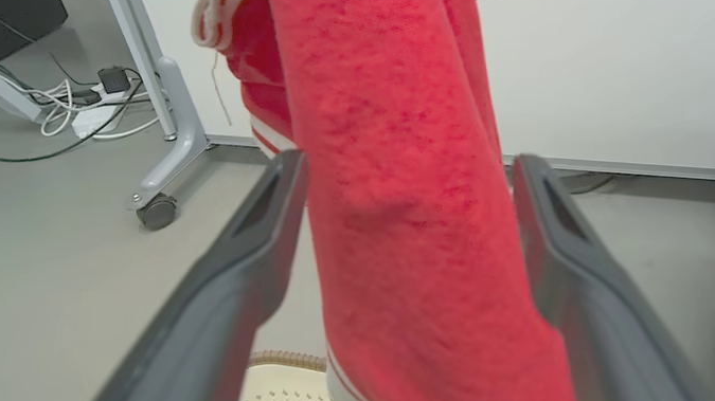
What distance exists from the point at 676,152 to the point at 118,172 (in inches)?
40.76

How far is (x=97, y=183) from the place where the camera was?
1.096m

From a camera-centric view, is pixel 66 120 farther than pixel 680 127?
Yes

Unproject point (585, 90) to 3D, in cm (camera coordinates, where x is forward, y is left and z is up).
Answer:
(69.1, -32.2, 15.5)

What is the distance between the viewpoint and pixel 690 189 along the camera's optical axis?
78.4 centimetres

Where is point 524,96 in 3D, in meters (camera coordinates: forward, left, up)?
(0.731, -0.246, 0.153)

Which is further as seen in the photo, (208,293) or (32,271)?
(32,271)

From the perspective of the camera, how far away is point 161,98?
1140mm

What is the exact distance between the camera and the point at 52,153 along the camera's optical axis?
1.216 meters

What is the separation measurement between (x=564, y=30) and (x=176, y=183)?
0.716 metres

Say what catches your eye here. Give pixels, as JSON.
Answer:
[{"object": "hanging garment", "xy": [377, 83]}]

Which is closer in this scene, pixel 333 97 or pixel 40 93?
pixel 333 97

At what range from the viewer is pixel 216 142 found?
40.48 inches

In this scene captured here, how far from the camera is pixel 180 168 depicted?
97.0 centimetres

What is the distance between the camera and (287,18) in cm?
11.4

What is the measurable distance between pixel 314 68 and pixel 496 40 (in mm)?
636

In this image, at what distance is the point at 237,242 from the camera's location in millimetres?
83

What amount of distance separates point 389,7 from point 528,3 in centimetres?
61.0
